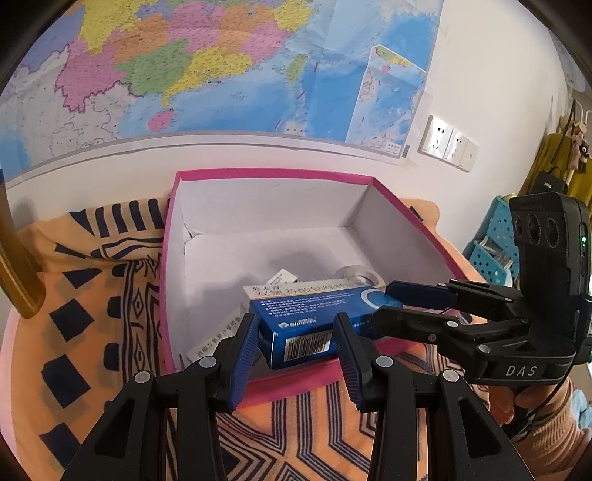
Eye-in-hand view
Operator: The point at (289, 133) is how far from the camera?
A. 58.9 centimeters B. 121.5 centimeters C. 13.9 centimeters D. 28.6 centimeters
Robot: D
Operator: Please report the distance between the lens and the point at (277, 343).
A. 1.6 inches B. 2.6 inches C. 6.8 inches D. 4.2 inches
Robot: D
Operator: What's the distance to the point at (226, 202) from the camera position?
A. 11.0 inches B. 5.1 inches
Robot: A
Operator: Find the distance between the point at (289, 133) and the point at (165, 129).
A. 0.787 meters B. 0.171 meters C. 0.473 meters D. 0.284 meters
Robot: B
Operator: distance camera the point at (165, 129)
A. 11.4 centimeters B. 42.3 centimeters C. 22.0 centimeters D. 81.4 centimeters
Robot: C
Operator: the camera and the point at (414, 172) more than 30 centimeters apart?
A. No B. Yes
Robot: B
